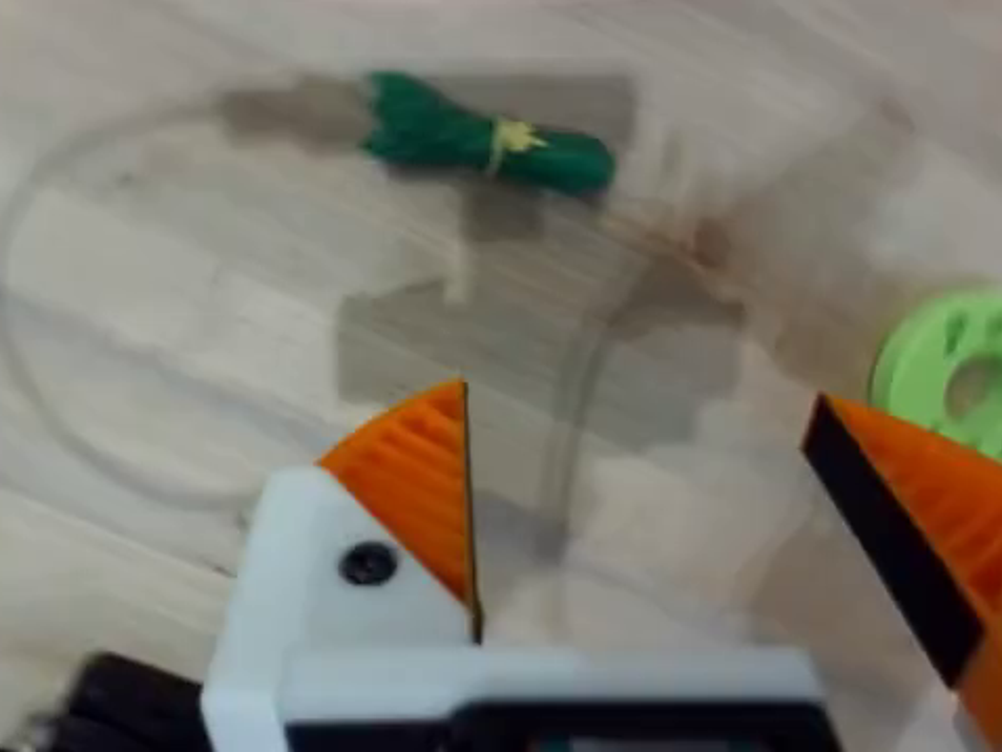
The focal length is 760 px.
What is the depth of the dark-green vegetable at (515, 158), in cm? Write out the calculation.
True size: about 9.9 cm
Edge pixels: (370, 111), (605, 188)
Size in pixels = sqrt((605 - 370)^2 + (188 - 111)^2) = 247 px
Distance from the camera = focal length * true size / size in pixels = 760 * 9.9 / 247 = 30.5 cm
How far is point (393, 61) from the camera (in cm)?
31.6
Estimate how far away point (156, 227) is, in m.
0.324
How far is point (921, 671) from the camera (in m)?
0.417
